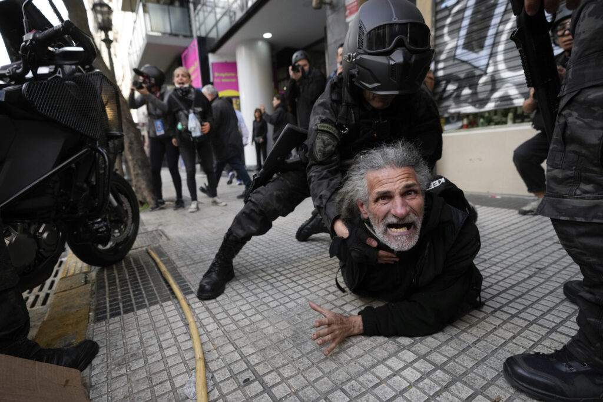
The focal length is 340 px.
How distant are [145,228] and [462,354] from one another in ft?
13.2

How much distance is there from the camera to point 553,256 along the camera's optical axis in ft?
8.48

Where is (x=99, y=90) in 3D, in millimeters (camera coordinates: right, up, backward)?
(-1479, 805, -2482)

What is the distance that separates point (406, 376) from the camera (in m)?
1.43

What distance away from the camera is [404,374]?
4.74ft

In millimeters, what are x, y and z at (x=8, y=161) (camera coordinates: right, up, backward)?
(-1479, 199, -1714)

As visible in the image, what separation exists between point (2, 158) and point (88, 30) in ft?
13.0

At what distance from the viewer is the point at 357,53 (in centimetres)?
196

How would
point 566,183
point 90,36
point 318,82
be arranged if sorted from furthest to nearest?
point 318,82 → point 90,36 → point 566,183

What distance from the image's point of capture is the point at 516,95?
441cm

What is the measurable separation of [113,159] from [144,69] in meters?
3.31

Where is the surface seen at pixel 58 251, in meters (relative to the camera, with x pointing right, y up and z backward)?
(-1.45, -0.30, -2.02)

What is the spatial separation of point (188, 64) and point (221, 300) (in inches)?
546

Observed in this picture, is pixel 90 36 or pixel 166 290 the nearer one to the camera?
pixel 166 290

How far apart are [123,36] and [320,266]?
26551 millimetres

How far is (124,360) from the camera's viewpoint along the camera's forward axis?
1.66m

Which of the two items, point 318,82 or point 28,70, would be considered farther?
point 318,82

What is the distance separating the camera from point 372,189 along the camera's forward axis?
1680 mm

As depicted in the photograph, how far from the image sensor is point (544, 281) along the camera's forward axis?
2.21 m

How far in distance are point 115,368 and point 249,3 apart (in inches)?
405

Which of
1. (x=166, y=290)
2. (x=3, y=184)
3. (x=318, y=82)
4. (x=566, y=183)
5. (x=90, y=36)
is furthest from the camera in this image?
(x=318, y=82)

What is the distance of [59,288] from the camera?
2648 mm
